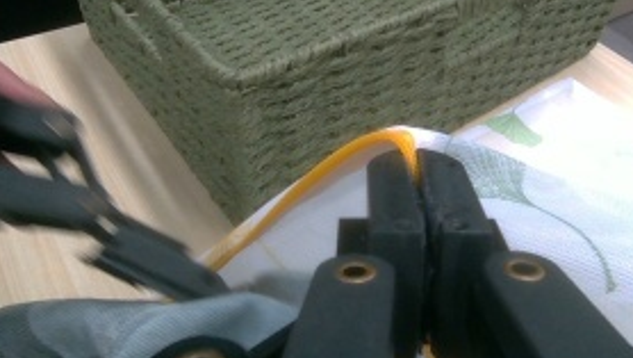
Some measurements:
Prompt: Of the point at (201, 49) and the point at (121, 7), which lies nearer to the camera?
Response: The point at (201, 49).

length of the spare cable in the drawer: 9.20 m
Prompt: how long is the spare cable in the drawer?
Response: 9.20 m

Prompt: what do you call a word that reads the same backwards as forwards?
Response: a palindrome

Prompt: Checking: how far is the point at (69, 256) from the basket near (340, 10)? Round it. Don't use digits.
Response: Thirty-one centimetres.

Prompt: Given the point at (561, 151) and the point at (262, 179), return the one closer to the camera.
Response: The point at (262, 179).

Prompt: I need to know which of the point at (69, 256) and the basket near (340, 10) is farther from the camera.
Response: The basket near (340, 10).

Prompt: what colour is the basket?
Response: it's a muted olive green.

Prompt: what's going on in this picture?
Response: a black gripper is pinching the yellow-orange edge of a pale patterned cloth-like item, with a green woven basket behind it on a light wooden surface.

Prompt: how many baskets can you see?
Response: just one

